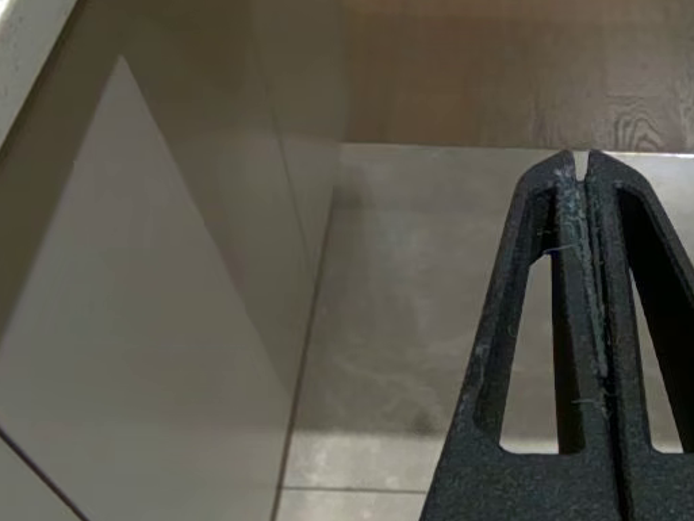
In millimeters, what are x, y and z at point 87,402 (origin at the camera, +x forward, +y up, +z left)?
(565, -84, 151)

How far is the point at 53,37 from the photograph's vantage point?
45.9 centimetres

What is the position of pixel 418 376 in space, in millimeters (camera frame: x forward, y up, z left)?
(1267, -166, -106)

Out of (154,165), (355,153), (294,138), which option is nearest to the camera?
(154,165)

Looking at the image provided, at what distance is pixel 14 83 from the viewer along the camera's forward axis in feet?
1.413

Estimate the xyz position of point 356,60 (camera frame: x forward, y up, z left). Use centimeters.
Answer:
(172.5, 38.7, -2.3)

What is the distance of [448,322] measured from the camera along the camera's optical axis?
1314mm

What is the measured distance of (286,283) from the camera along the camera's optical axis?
1.071 metres

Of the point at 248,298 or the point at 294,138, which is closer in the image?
the point at 248,298

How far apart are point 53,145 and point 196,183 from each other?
0.786 ft

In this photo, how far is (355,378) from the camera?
1.281m

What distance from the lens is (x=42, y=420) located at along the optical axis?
0.515m

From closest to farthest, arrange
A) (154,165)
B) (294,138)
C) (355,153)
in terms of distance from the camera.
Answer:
(154,165) → (294,138) → (355,153)

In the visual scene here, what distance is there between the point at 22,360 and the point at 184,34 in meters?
0.295

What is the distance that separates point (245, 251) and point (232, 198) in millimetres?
72

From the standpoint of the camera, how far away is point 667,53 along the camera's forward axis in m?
1.644

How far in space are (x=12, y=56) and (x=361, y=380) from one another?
0.905m

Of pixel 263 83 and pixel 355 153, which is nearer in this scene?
pixel 263 83

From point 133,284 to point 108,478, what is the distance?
0.125 metres

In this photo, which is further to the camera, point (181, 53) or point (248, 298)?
point (248, 298)

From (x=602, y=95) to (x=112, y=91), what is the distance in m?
1.213

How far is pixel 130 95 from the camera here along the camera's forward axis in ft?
1.936

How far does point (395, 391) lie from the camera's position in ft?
4.123
